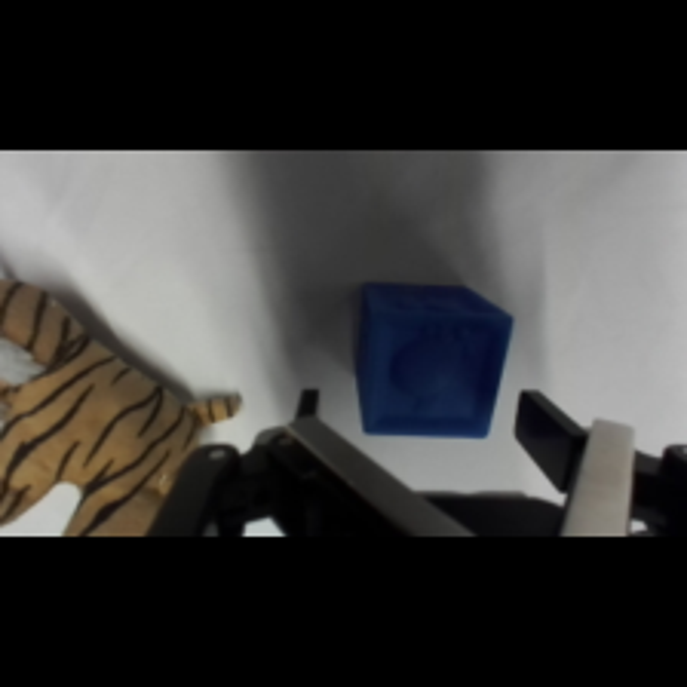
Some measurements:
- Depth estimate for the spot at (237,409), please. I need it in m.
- 0.198 meters.
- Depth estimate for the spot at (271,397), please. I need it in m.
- 0.201 meters.
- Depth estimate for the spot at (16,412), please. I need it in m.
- 0.148 meters.
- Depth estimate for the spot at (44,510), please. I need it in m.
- 0.221 meters.
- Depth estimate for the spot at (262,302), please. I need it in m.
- 0.184 meters.
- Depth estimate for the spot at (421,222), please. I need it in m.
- 0.174 meters.
